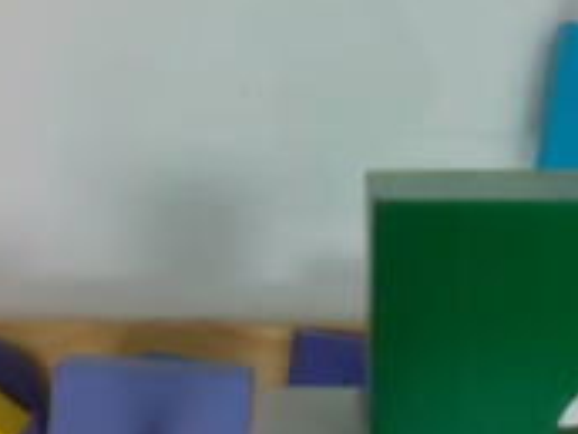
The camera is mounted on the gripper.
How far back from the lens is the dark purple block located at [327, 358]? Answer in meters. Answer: About 0.470m
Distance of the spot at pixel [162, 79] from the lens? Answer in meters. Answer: About 0.495m
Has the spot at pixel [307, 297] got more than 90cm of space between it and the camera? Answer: No
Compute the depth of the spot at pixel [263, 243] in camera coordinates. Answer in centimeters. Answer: About 50.1cm
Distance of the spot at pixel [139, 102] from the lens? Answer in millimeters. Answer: About 496mm
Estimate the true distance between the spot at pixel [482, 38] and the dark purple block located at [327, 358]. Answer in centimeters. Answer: About 16.9cm
